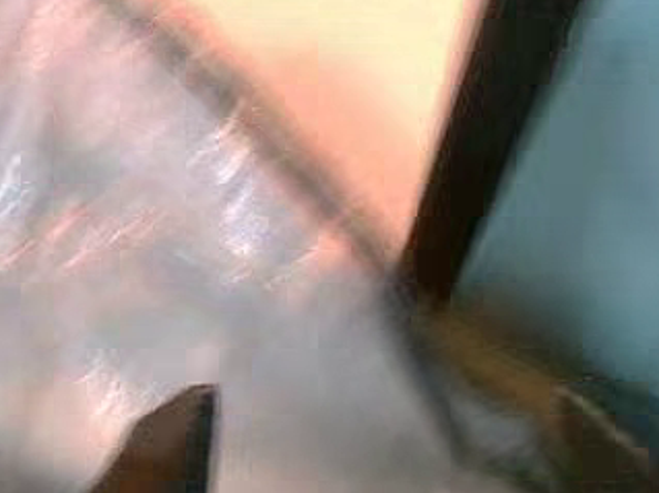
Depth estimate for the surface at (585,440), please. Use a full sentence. Relative to the camera, the surface at (585,440) sits at a depth of 101 millimeters.
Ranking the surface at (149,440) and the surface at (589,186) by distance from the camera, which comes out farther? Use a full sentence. Of the surface at (149,440) and the surface at (589,186), the one with the larger depth is the surface at (589,186).
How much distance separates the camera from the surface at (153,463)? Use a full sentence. Looking through the camera, the surface at (153,463) is about 88 millimeters away.
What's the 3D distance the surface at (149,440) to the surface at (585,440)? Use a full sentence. The Euclidean distance from the surface at (149,440) to the surface at (585,440) measures 52 millimeters.
